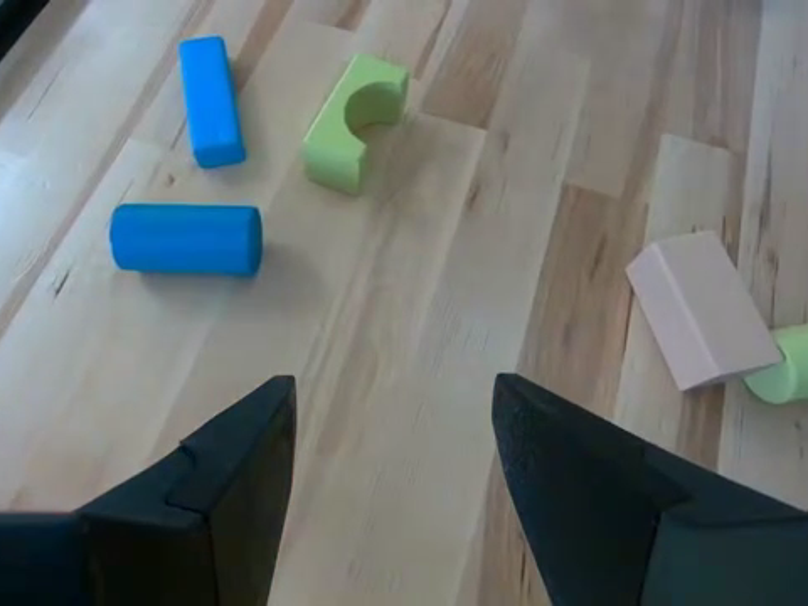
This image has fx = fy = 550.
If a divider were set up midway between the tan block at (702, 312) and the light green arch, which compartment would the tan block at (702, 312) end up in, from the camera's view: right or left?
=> right
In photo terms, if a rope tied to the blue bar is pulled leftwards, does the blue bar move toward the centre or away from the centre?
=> away from the centre
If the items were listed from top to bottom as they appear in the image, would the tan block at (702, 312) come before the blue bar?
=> no
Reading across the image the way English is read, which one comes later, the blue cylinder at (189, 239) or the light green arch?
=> the light green arch
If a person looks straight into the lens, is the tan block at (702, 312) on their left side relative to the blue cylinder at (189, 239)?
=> yes
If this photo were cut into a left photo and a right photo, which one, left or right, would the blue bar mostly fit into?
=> left
